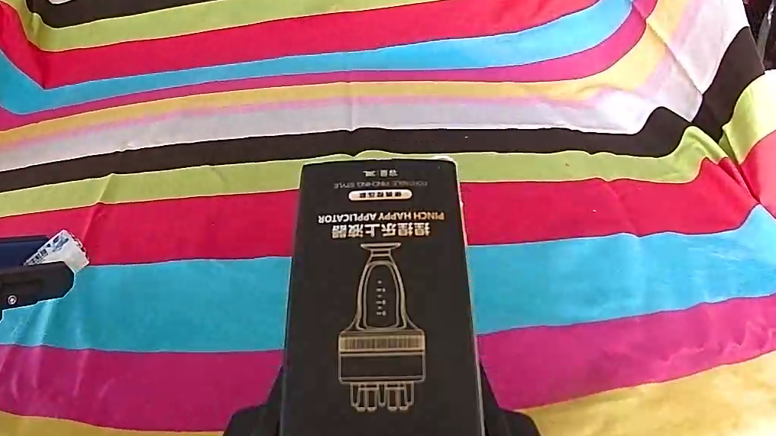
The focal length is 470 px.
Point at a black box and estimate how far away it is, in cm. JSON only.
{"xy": [383, 401], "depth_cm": 8.6}
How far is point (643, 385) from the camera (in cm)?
18.0
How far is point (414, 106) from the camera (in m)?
0.41
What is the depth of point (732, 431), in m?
0.16
